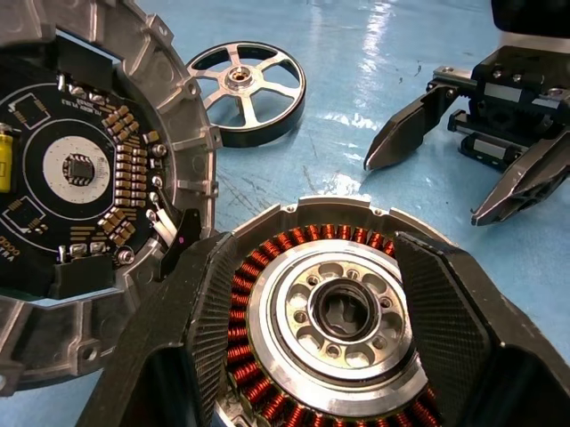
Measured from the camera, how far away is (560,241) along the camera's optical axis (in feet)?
0.570

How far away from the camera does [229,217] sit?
6.86 inches

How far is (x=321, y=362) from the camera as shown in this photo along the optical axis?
0.099 meters

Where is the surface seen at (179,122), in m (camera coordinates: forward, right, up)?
(0.106, -0.032, 0.029)

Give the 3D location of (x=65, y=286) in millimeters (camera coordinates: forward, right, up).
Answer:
(78, -49, -15)

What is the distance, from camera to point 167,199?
0.103 meters

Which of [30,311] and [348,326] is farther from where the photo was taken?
[348,326]

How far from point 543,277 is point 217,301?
0.496ft

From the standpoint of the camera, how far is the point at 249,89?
0.711 feet

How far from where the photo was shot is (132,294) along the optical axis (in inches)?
3.50

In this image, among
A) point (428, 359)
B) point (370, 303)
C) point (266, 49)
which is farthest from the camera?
point (266, 49)

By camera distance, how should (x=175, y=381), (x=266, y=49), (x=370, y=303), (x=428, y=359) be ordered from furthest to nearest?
(x=266, y=49), (x=370, y=303), (x=428, y=359), (x=175, y=381)

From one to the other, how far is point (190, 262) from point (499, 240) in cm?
15.3

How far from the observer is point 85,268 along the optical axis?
83mm

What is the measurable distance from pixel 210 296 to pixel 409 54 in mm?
333

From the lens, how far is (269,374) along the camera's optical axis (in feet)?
0.324

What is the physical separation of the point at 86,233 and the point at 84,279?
0.037ft

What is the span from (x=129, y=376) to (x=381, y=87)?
0.280 meters

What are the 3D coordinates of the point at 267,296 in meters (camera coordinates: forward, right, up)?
(0.114, -0.005, -0.025)

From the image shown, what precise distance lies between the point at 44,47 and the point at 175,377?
0.075 meters

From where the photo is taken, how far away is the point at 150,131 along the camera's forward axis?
0.101 m

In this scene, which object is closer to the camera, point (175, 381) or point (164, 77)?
point (175, 381)
